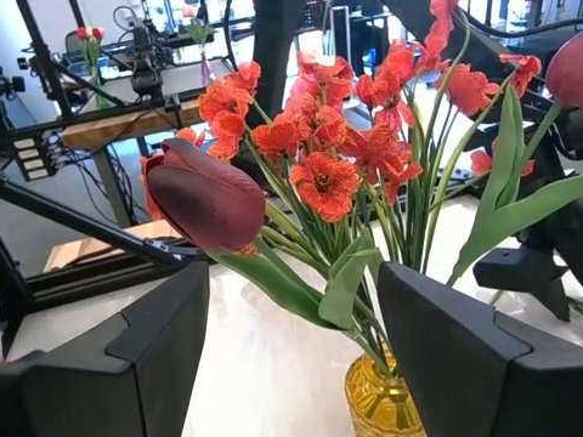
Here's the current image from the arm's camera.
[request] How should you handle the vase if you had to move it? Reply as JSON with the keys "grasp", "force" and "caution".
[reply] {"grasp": "close around the body of the vase, below the stems", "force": "gentle but secure", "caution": "keep it upright and move slowly, as the tall stems could make it tip or catch on things nearby"}
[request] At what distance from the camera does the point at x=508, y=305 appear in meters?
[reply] 0.461 m
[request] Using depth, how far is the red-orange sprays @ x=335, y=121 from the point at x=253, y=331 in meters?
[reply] 0.337 m
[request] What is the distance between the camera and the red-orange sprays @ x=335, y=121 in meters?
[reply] 0.196 m
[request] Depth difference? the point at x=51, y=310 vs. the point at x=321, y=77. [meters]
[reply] 0.326 m
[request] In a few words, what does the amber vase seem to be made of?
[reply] Translucent glass or plastic
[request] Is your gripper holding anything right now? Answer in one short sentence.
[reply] No, my jaws are open and don't appear to be gripping anything, though flowers are in front of them.
